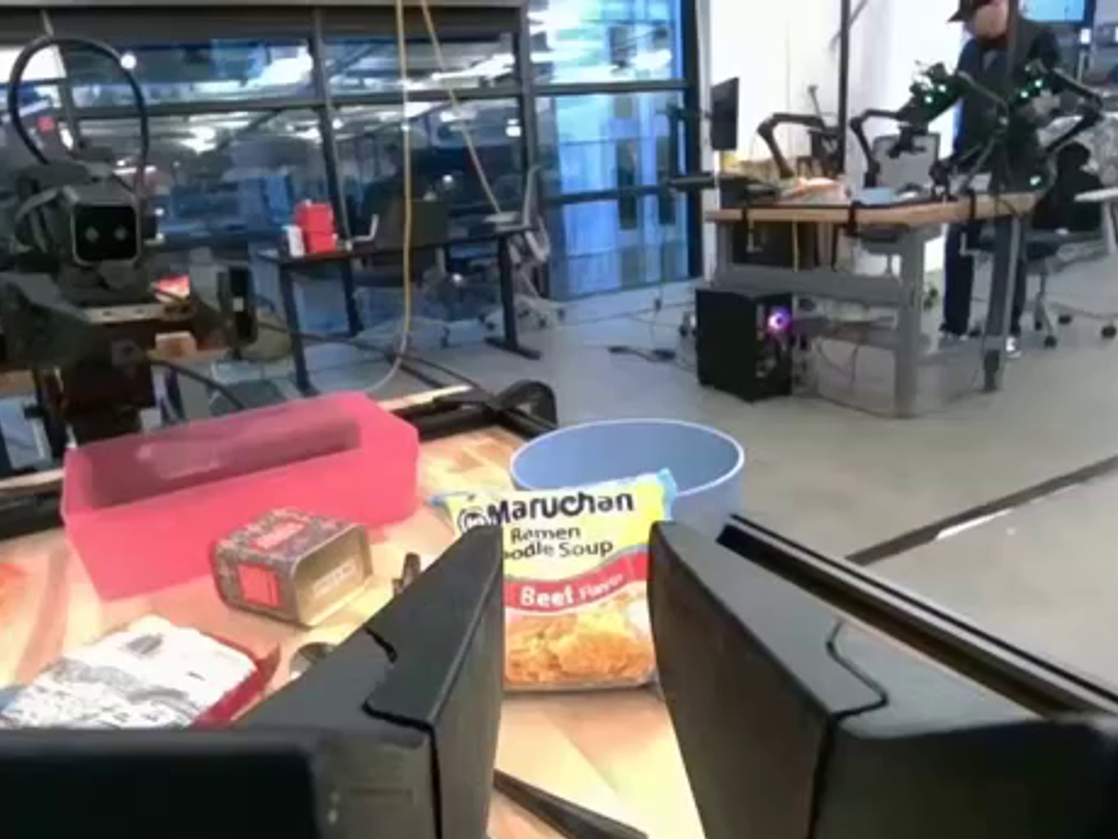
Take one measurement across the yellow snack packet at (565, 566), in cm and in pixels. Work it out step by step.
True span ≈ 10.0 cm
Endpoints: (558, 491), (578, 689)
Span in the image = sqrt((578 - 558)^2 + (689 - 491)^2) = 199 px
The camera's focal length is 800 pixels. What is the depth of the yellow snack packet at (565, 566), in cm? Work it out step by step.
Distance = focal length * true span / span in the image = 800 * 10.0 / 199 = 40.2 cm
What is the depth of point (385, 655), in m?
0.070
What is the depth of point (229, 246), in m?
4.296
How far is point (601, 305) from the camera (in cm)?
531.7
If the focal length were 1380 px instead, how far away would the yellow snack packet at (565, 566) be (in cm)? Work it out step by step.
Distance = focal length * true span / span in the image = 1380 * 10.0 / 199 = 69.3 cm
